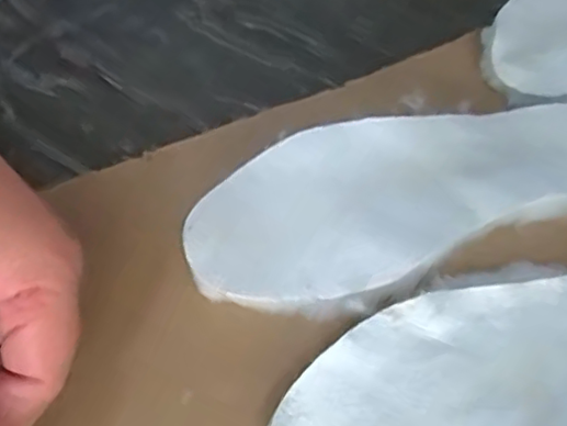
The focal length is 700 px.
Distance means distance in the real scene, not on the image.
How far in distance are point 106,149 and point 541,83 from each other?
24.7cm

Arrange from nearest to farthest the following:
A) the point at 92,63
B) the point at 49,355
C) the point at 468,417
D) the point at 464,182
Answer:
the point at 49,355
the point at 468,417
the point at 464,182
the point at 92,63

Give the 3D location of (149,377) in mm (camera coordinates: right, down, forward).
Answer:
(-56, 69, 296)

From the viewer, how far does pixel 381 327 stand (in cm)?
29.6

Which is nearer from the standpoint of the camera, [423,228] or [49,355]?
[49,355]

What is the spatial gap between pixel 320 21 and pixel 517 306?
231 mm

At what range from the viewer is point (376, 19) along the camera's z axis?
1.519ft

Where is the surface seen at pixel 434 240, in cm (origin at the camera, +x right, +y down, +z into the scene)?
(7.2, 1.3, 33.1)

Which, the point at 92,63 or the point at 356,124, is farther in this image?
the point at 92,63

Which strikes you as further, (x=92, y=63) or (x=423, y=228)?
(x=92, y=63)

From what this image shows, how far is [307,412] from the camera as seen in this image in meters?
0.270

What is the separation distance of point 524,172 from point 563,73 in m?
0.093

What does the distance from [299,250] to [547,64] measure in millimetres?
207

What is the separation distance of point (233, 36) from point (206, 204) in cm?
15.3

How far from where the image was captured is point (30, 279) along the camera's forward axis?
230mm

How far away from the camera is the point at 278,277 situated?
306 mm

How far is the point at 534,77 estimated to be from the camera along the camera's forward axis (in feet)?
1.334

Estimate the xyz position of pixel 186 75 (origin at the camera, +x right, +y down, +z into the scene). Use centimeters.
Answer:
(-5.6, -8.0, 40.9)

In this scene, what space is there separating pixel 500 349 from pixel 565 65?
0.201 meters

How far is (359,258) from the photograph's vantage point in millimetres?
318

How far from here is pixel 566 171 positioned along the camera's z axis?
35.6cm

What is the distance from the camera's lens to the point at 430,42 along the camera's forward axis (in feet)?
1.481

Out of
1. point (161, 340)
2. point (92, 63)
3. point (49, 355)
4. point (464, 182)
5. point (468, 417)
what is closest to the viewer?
point (49, 355)
